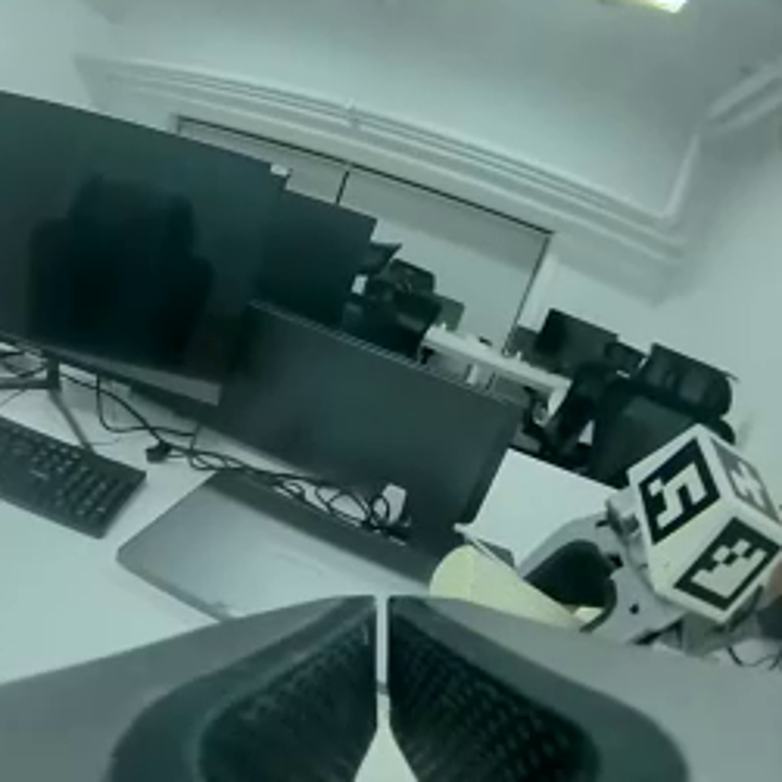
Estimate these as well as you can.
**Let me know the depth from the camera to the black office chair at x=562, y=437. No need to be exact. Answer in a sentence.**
The depth is 2796 millimeters.

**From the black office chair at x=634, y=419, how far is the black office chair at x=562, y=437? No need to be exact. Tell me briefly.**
1445 millimeters or so.

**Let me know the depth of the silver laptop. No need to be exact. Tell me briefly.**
Roughly 541 millimeters.

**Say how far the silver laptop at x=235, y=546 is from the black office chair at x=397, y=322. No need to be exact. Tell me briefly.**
Best guess: 2517 millimeters.

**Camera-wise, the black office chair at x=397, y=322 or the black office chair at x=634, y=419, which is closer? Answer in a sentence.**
The black office chair at x=634, y=419 is nearer the lens.

